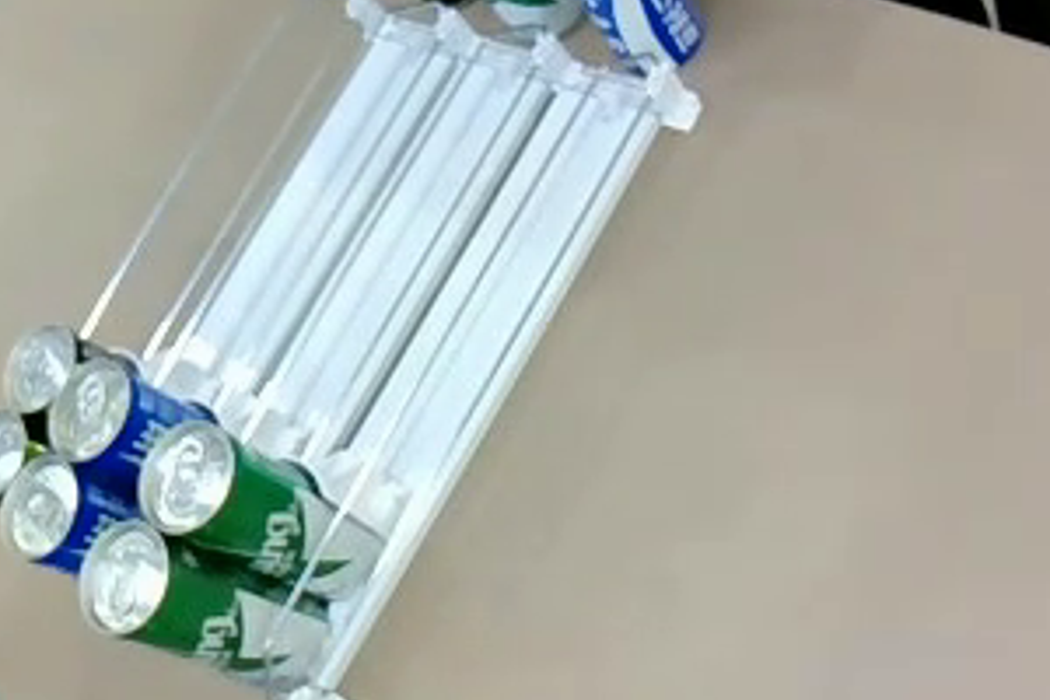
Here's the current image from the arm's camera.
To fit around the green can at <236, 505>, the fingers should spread 2 inches.
